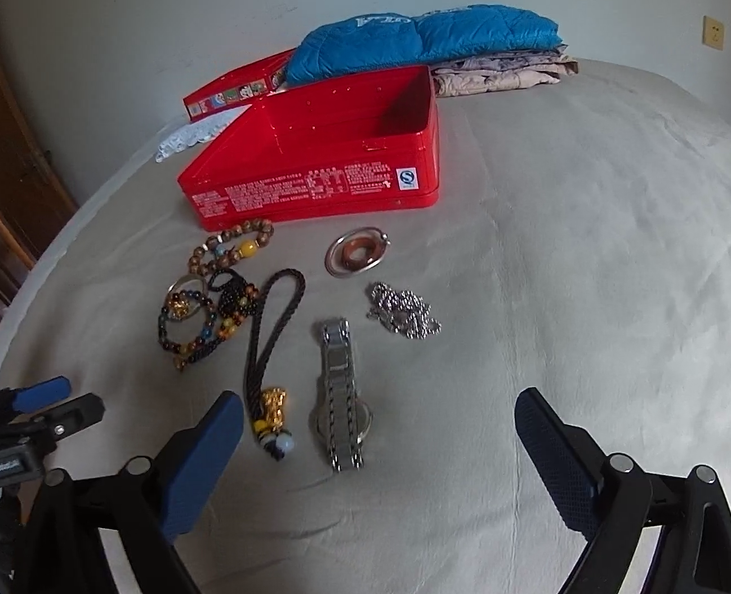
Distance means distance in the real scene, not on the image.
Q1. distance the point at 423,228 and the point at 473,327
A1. 99 mm.

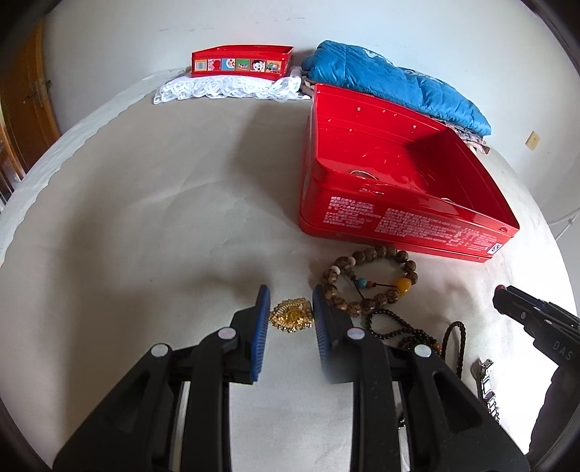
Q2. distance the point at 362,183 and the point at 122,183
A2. 251 mm.

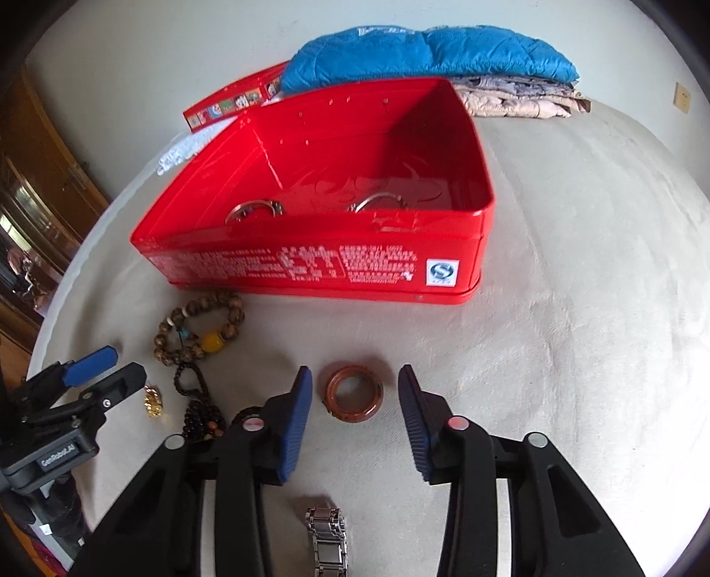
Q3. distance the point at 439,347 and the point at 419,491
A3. 75 mm.

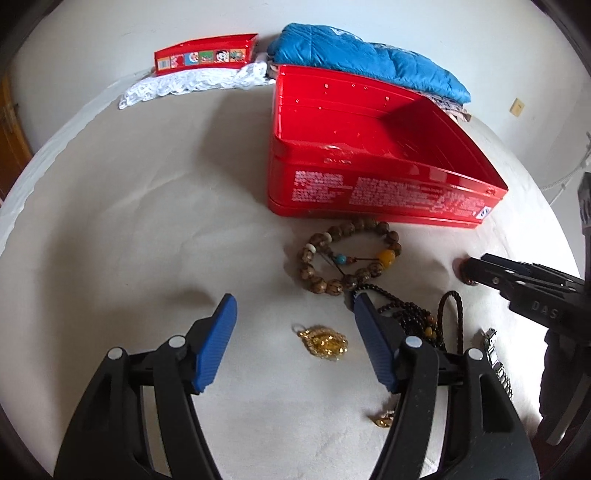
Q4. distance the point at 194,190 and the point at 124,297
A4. 110 mm.

